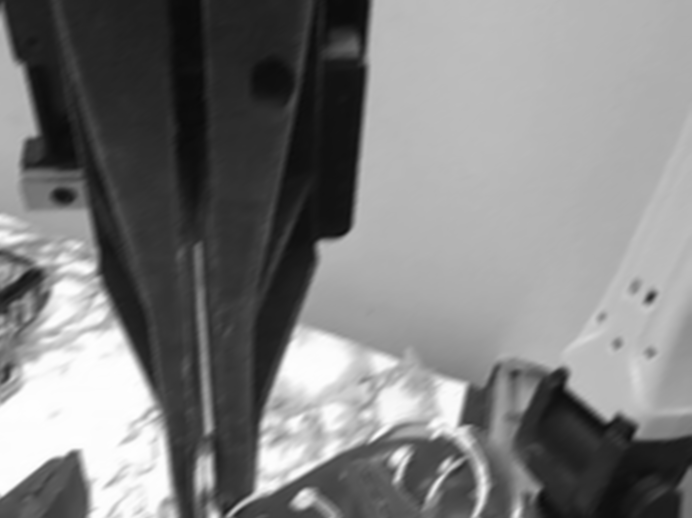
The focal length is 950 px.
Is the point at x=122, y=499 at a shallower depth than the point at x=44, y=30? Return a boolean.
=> false
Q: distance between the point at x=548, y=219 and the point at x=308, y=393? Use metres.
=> 0.252m
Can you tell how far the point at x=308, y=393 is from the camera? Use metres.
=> 0.714m
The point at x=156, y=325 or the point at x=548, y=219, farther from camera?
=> the point at x=548, y=219
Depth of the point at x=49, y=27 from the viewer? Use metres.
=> 0.182m
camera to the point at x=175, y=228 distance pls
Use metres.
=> 0.168m
